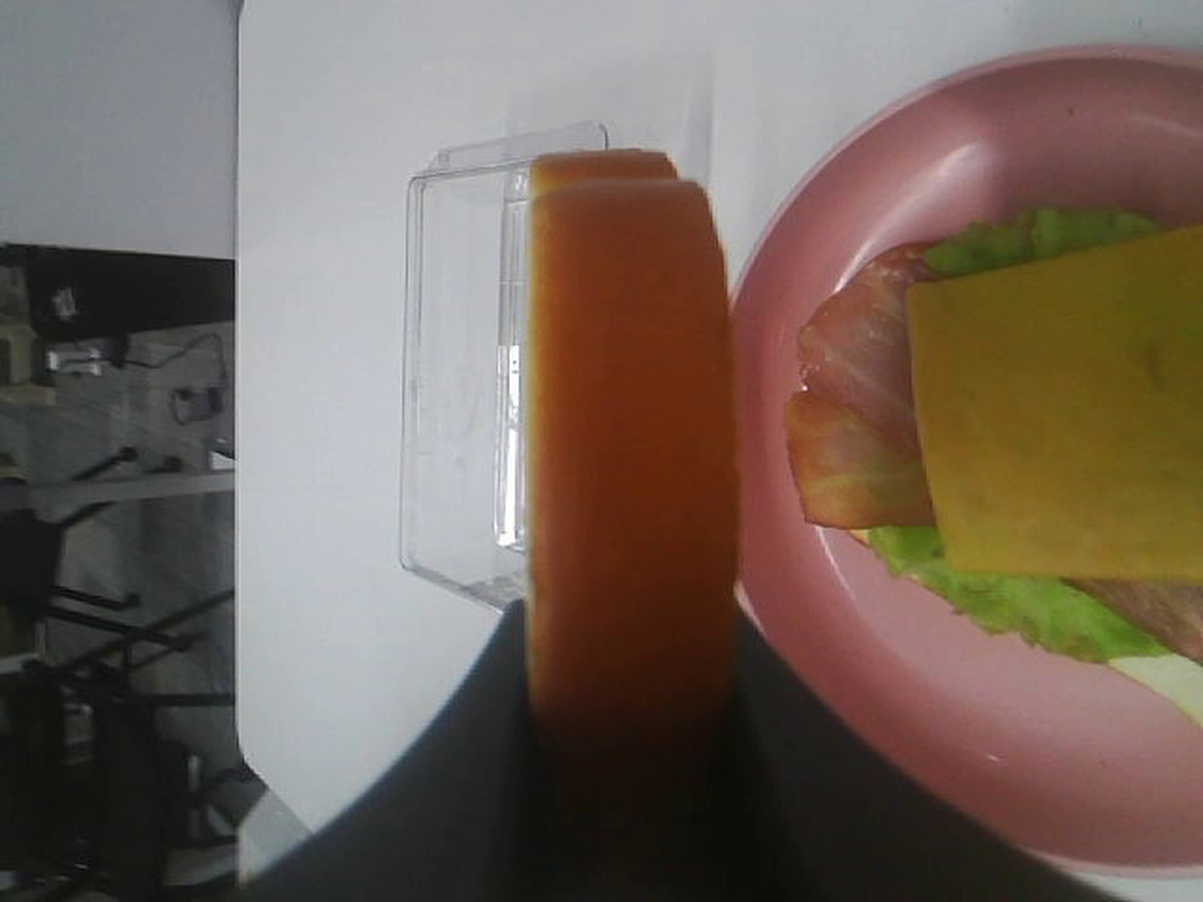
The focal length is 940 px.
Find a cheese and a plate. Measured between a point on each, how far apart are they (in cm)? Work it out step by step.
Cheese: pixel (1059, 367), depth ≈ 23.0 cm
Plate: pixel (1046, 746), depth ≈ 26.4 cm
Offset across the image ≈ 10.4 cm
Depth offset = 26.4 − 23.0 = 3.4 cm
Straight-line distance = √(offset across the image² + depth offset²) = √(10.4² + 3.4²) = 10.9 cm
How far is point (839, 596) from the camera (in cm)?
31.2
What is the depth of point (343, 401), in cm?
60.5
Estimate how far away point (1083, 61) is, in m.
0.238
